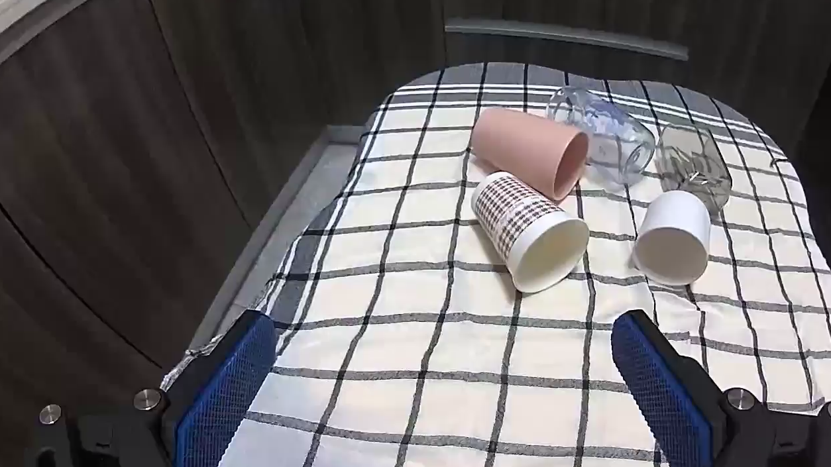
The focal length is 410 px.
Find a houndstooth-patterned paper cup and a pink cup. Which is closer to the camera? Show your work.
Houndstooth-patterned paper cup: pixel (525, 228), depth: about 29.7 cm
Pink cup: pixel (528, 152), depth: about 37.3 cm
Compare the depths: 29.7 < 37.3
Closer to the camera: houndstooth-patterned paper cup
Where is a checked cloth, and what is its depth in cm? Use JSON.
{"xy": [448, 377], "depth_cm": 27.5}
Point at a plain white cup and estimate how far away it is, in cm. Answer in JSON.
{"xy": [674, 238], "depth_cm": 28.7}
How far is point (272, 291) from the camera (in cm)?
33.3
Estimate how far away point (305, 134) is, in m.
1.08
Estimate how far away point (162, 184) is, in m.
0.60
